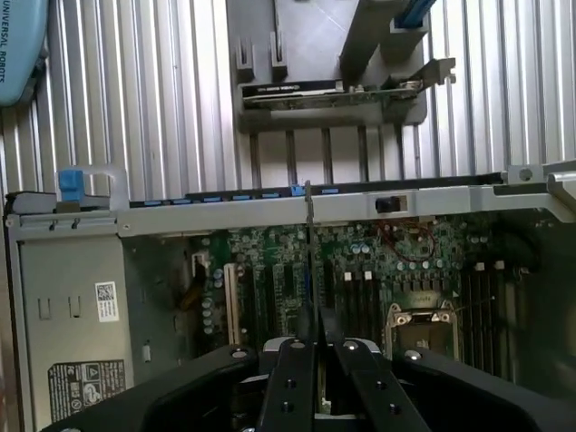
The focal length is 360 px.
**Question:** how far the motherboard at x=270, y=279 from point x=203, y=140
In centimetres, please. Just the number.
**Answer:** 16.8

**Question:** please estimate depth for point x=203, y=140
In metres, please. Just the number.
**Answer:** 0.392

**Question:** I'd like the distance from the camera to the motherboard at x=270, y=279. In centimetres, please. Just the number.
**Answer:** 37.3

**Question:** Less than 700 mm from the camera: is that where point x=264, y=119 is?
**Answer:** yes

